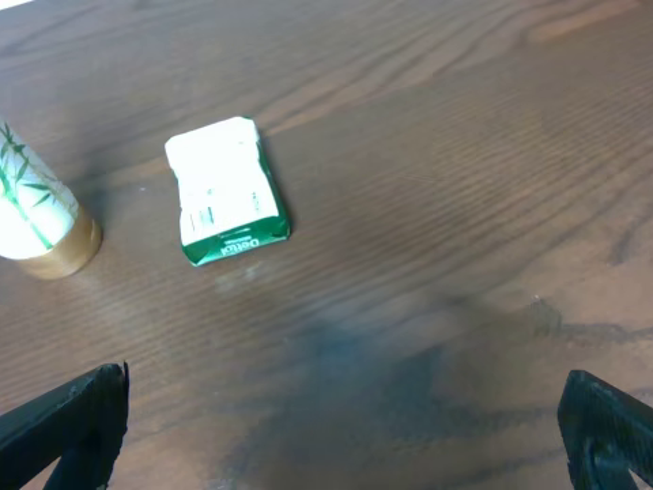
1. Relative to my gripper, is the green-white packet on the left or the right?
Left.
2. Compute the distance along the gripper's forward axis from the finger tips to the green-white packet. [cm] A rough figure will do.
15 centimetres.
